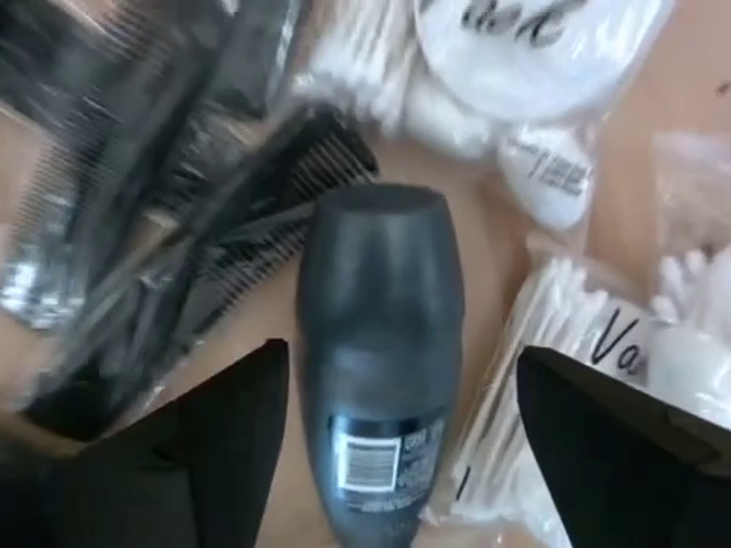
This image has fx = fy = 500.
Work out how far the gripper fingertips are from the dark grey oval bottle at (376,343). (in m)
0.008 m

